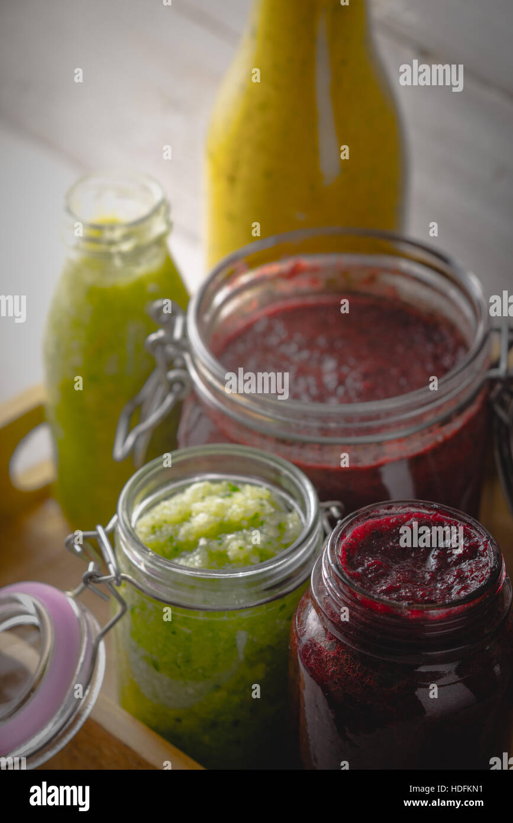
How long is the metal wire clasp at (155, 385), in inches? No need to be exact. 3 inches
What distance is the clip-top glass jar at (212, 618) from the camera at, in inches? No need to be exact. 19 inches
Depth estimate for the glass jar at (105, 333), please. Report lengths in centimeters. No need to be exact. 61 centimeters
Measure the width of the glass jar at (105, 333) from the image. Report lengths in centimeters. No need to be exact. 6 centimeters
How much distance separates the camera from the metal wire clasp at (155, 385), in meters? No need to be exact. 0.60 meters
